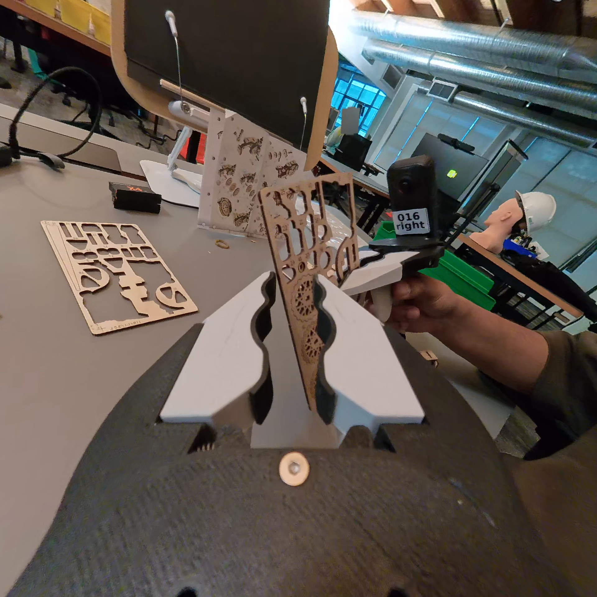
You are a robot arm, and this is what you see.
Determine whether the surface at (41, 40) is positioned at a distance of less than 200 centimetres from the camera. yes
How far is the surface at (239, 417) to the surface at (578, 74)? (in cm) 565.7 centimetres
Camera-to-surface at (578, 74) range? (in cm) 324.4 centimetres
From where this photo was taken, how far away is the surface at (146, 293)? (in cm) 25.0 centimetres
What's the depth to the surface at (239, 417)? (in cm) 6.7 centimetres
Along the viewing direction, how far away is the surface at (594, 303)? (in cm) 126.5 centimetres
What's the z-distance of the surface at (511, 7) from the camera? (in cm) 338.9 centimetres
